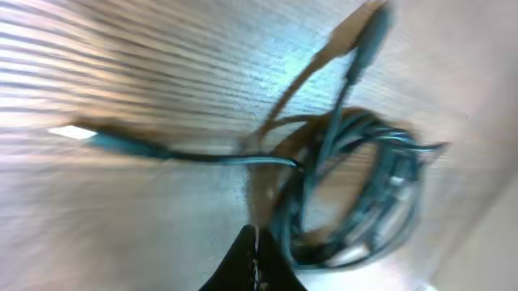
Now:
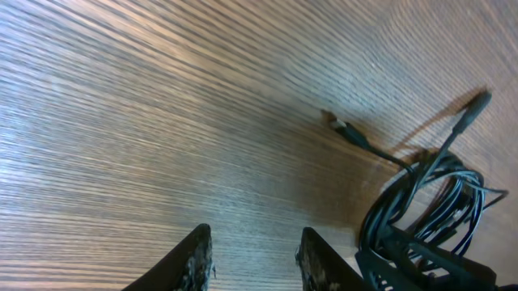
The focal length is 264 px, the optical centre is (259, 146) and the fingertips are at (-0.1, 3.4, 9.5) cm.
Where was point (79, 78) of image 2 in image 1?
out of view
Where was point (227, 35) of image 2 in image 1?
out of view
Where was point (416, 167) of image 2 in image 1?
[304, 157]
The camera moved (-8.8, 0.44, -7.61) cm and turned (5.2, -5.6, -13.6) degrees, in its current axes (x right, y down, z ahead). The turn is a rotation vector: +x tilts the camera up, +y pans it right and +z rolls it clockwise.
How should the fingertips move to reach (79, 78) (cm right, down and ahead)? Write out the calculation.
Match in image 1: out of view, so can't triangulate
Estimated depth ≈ 9.8 cm
Right of the camera = (x − centre x) × depth / focal length = (79 − 259) × 9.8 / 264 = -6.7 cm
Down from the camera = (y − centre y) × depth / focal length = (78 − 146) × 9.8 / 264 = -2.5 cm
Offset = (right, down, depth) − fingertips = (-6.7, -2.5, 9.8) − (-0.1, 3.4, 9.5) = (-6.6, -5.9, 0.3) cm
Between the fingers? no
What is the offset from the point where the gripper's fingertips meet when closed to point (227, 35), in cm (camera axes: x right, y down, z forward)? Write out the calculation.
Match in image 1: out of view, so can't triangulate
Estimated depth ≈ 10.8 cm
Right of the camera = (x − centre x) × depth / focal length = (227 − 259) × 10.8 / 264 = -1.3 cm
Down from the camera = (y − centre y) × depth / focal length = (35 − 146) × 10.8 / 264 = -4.5 cm
Offset = (right, down, depth) − fingertips = (-1.3, -4.5, 10.8) − (-0.1, 3.4, 9.5) = (-1.2, -7.9, 1.3) cm
Between the fingers? no
